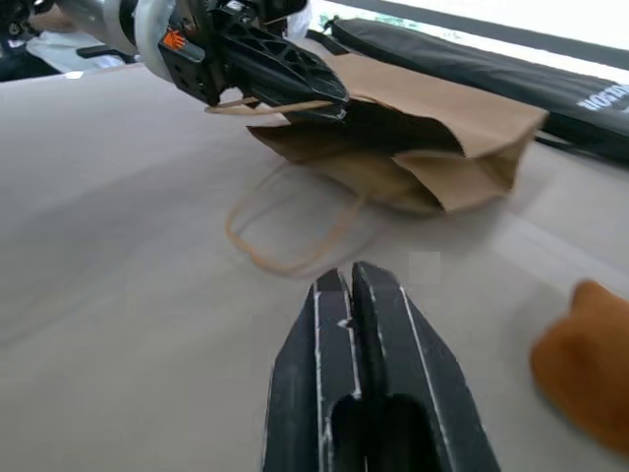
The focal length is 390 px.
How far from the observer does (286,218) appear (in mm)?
295

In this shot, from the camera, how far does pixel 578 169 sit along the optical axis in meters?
0.39

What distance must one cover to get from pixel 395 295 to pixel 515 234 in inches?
10.32

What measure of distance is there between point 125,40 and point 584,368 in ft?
1.05

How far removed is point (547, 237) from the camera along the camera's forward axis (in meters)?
0.30

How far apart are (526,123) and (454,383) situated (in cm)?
31.0

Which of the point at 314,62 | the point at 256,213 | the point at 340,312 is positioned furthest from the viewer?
the point at 256,213

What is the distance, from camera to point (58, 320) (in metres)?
0.22

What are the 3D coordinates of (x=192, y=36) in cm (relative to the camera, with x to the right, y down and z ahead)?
(-6.8, -11.6, 22.2)

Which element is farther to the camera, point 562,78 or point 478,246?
point 562,78

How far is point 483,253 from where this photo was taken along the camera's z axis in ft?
0.91

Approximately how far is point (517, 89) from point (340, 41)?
0.36m

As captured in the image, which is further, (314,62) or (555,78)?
(555,78)

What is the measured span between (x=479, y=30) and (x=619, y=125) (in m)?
0.57

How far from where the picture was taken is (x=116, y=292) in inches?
9.25

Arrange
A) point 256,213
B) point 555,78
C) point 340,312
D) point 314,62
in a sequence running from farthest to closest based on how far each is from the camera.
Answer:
1. point 555,78
2. point 256,213
3. point 314,62
4. point 340,312

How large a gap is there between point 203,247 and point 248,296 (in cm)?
5.6

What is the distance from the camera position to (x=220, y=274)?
9.83 inches

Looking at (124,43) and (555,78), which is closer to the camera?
(124,43)

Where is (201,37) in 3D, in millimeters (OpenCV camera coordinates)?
(-62, -114, 219)

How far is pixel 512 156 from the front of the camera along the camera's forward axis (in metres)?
0.30

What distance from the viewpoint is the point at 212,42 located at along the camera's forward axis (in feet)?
0.73

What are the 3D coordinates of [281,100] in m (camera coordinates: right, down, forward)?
(-0.016, -0.080, 0.226)
